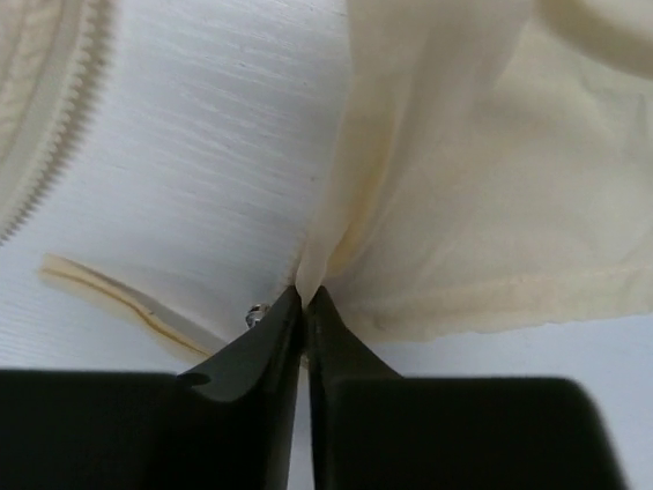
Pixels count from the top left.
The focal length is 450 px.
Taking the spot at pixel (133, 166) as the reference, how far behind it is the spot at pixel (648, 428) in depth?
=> Approximately 0.032 m.
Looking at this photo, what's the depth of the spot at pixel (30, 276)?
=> Approximately 0.152 m.
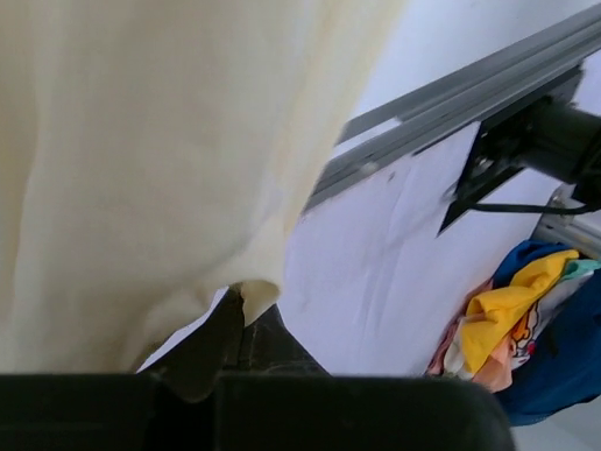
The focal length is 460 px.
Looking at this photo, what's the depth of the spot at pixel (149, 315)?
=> Approximately 0.115 m.
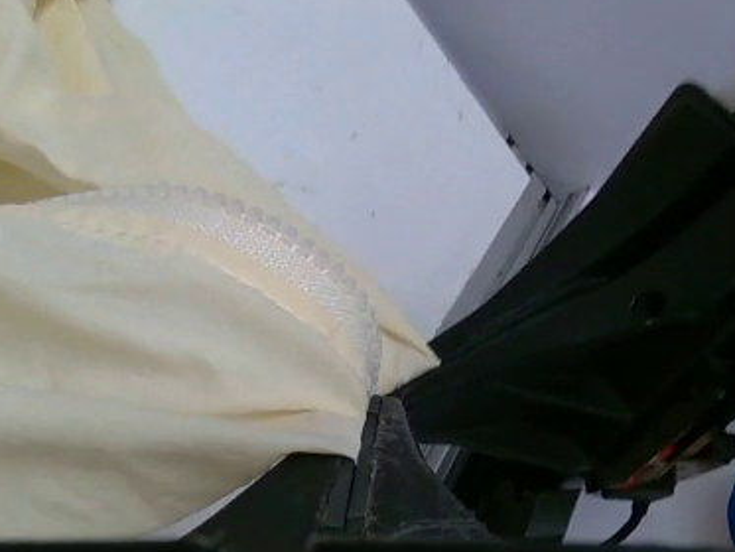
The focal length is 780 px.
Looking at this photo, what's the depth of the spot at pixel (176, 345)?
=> Approximately 0.120 m.
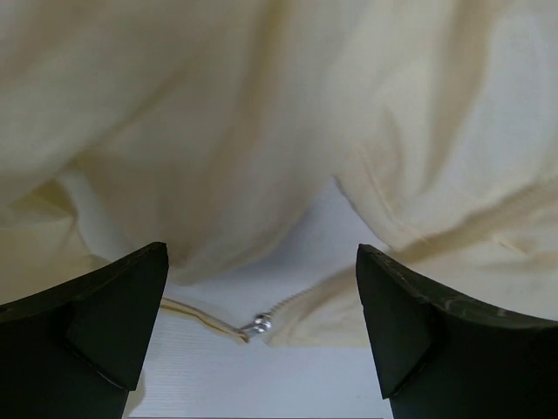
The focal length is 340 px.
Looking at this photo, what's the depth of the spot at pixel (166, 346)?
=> Approximately 0.236 m.
